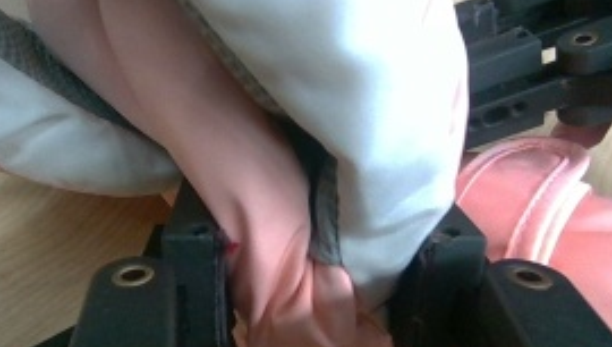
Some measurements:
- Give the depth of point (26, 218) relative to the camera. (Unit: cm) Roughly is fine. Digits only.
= 11
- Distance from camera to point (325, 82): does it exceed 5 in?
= No.
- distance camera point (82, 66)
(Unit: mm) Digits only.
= 79
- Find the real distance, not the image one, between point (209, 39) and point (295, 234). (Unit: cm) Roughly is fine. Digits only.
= 3
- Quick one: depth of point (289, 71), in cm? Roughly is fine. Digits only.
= 6
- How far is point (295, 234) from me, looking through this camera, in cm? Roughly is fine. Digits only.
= 8
